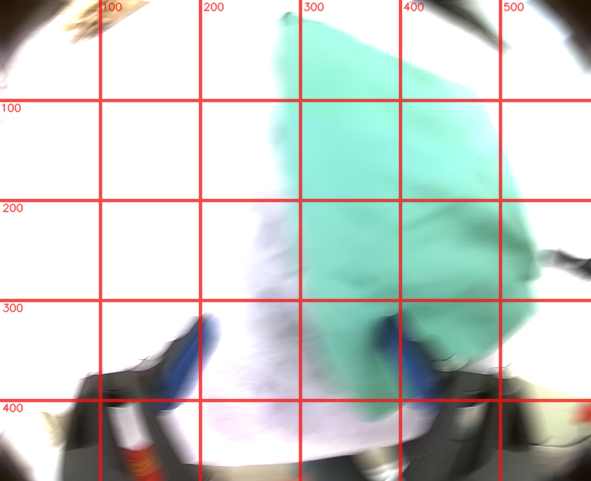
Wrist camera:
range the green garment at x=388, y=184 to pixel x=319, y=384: 14.4 centimetres
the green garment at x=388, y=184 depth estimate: 12.6 centimetres
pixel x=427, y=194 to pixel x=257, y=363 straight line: 16.3 centimetres
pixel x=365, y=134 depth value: 12.9 centimetres
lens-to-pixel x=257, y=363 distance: 14.7 centimetres
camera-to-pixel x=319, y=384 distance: 14.6 centimetres
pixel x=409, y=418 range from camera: 14.5 centimetres
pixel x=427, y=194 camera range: 12.8 centimetres
